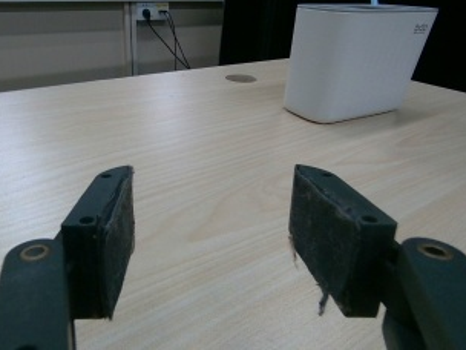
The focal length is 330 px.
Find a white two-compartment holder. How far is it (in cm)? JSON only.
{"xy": [357, 46], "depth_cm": 31.5}
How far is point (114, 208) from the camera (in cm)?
8.0
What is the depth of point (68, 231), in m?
0.07
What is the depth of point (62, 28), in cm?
139.5
